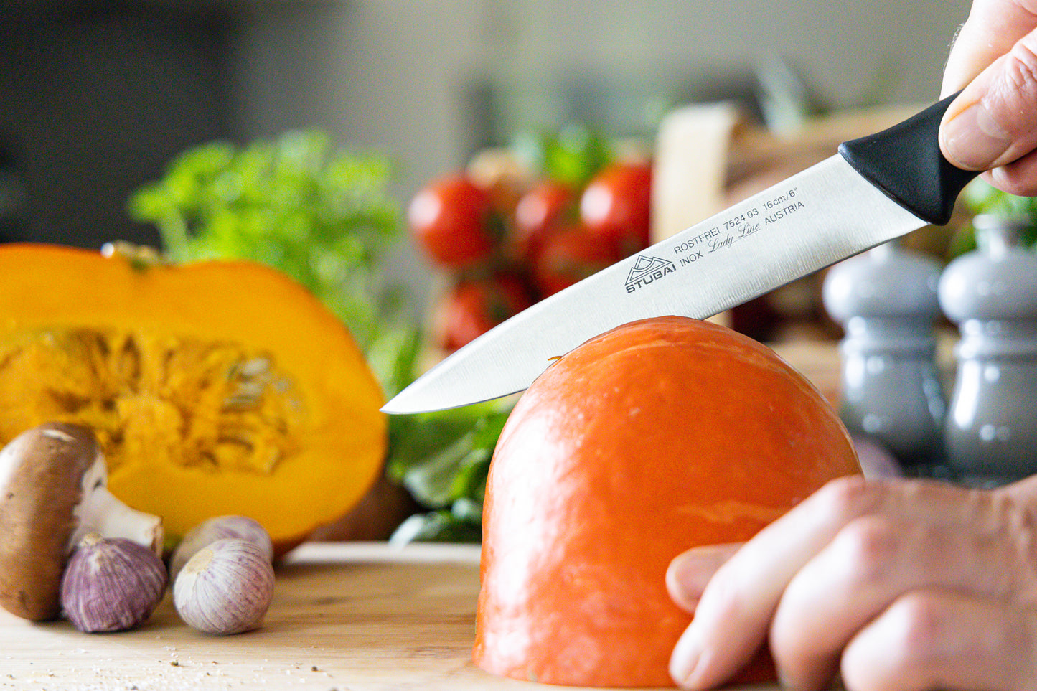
the orange pumpkin near [636, 494] distance from lens: 37 centimeters
foreground pick, the kitchen knife near [718, 262] vs the gray pepper grinder near [890, 351]: the kitchen knife
the black knife handle near [911, 165] depth: 45 centimeters
max dimension of the gray pepper grinder near [890, 351]: 9 centimeters
the orange pumpkin near [636, 494] width estimate: 11 centimeters
width of the black knife handle near [911, 165] in scene: 3 centimeters
